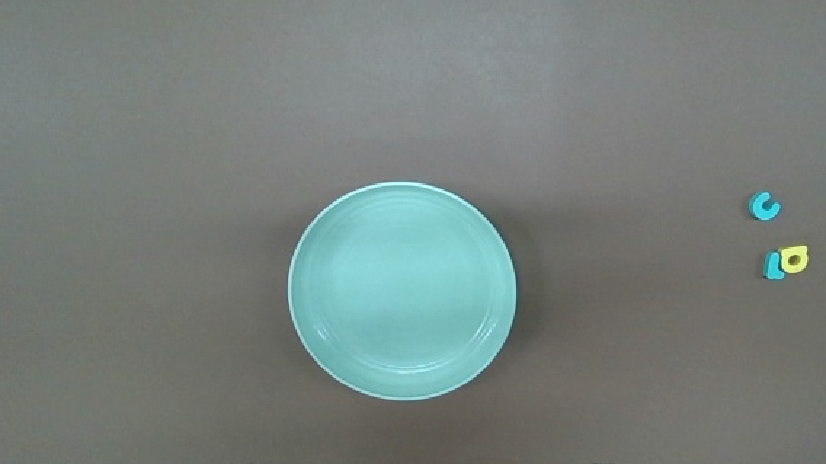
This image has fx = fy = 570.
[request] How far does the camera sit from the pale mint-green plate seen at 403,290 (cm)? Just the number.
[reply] 51.0
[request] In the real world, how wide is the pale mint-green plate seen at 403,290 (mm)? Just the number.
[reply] 197
